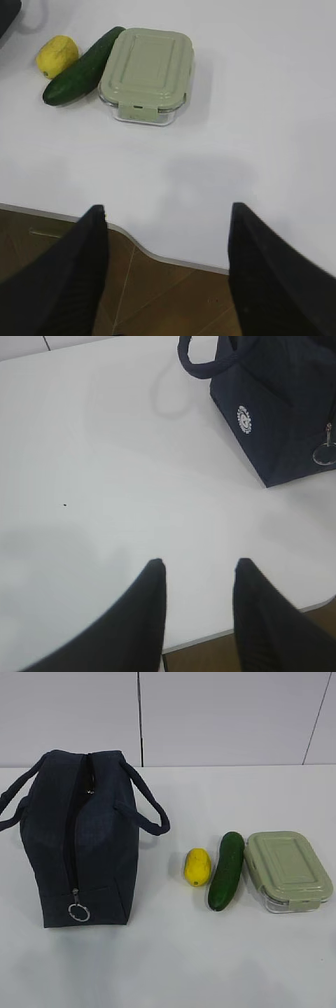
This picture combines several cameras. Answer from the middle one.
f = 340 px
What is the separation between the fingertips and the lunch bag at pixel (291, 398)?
26.7 cm

